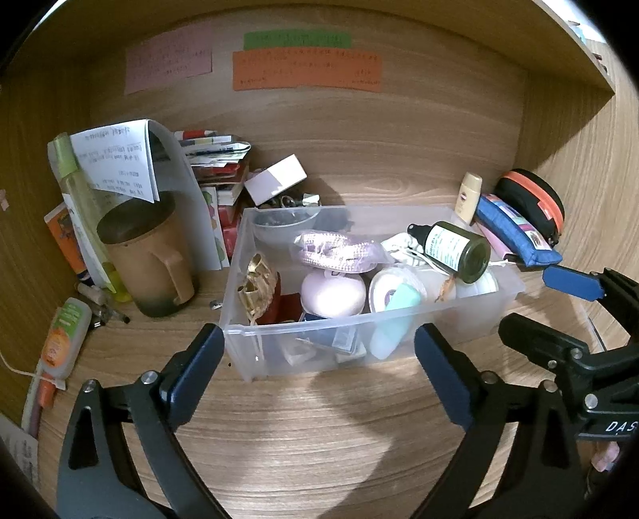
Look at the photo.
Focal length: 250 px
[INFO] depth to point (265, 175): 28.0 centimetres.
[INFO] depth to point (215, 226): 26.6 centimetres.
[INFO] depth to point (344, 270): 18.9 centimetres.
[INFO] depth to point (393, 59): 25.9 centimetres.
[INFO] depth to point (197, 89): 25.2 centimetres.
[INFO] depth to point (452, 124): 32.4 centimetres.
